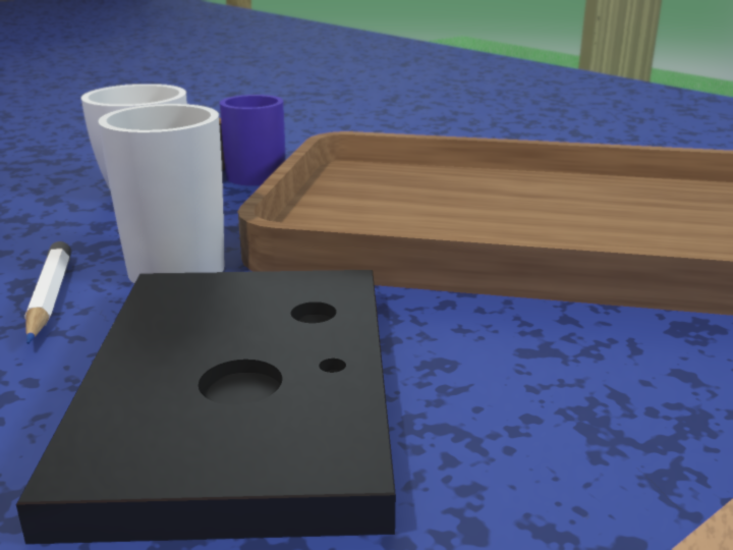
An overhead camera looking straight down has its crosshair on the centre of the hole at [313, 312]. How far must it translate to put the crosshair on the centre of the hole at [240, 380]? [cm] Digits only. 5
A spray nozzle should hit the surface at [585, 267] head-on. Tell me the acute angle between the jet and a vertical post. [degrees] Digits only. 90
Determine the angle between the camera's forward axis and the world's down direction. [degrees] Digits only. 65
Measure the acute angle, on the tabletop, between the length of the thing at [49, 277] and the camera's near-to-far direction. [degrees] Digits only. 12
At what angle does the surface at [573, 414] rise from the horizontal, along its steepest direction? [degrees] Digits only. 0
